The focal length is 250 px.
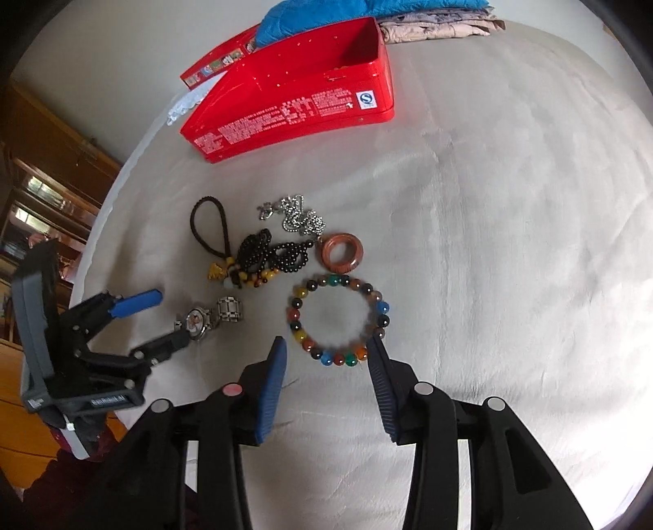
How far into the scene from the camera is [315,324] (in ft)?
0.55

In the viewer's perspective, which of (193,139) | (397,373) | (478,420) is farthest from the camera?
(193,139)

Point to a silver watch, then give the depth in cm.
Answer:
(203, 320), 20.1 cm

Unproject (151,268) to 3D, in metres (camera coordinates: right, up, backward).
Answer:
(-0.228, 0.013, -0.269)

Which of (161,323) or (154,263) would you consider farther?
(154,263)

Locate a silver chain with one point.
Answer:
(300, 217)

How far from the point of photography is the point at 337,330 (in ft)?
0.53

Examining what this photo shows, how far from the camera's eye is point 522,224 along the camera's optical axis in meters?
0.13

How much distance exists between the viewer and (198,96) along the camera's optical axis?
0.44 m

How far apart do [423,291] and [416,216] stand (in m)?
0.05

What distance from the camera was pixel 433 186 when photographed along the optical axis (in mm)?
167

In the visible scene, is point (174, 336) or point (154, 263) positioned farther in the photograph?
point (154, 263)

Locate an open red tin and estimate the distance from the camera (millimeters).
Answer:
[302,97], 191 millimeters

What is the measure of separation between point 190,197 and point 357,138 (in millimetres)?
221

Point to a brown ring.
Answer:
(340,252)

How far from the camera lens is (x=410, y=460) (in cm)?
11.6

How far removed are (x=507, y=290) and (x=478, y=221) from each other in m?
0.05

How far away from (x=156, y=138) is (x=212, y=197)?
52.0 cm

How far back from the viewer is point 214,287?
0.696ft

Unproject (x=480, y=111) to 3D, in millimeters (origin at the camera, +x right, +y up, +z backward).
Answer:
(154, 167, -174)

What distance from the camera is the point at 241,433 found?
0.06m
